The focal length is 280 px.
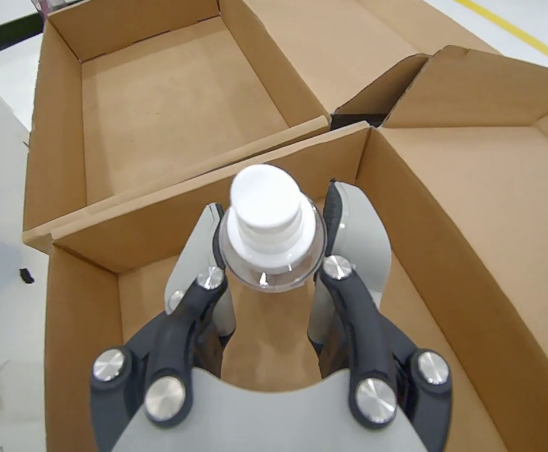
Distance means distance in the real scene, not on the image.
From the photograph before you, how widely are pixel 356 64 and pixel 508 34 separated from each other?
1.73m

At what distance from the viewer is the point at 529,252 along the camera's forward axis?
147 millimetres

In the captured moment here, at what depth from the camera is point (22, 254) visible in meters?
0.18

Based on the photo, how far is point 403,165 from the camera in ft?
0.54

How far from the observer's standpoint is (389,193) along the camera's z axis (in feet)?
0.62

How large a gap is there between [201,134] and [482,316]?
0.27 metres

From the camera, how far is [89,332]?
0.17 m

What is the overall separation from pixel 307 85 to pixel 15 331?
0.23m

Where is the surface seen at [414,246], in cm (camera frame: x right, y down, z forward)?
(9.1, 1.5, 18.3)

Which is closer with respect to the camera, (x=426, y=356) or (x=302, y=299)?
(x=426, y=356)

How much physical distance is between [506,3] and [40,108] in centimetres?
229.2

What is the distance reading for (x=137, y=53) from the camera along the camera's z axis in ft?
1.18

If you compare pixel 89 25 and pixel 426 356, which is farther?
pixel 89 25

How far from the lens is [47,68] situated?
27.6cm

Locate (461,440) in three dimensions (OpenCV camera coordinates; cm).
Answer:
(10.8, 12.5, 15.7)

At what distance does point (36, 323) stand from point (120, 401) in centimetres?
14.4

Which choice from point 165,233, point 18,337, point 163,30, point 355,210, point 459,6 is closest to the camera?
point 355,210

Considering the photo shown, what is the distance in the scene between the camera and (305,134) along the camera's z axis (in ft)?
0.60

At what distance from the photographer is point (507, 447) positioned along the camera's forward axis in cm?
15.0

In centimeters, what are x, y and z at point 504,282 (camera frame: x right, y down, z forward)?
(11.1, 2.8, 13.0)

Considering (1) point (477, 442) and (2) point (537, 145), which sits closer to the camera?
(1) point (477, 442)

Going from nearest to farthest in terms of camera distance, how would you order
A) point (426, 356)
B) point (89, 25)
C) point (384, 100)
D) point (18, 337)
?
point (426, 356) → point (18, 337) → point (384, 100) → point (89, 25)

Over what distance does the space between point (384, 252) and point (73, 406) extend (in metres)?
0.17
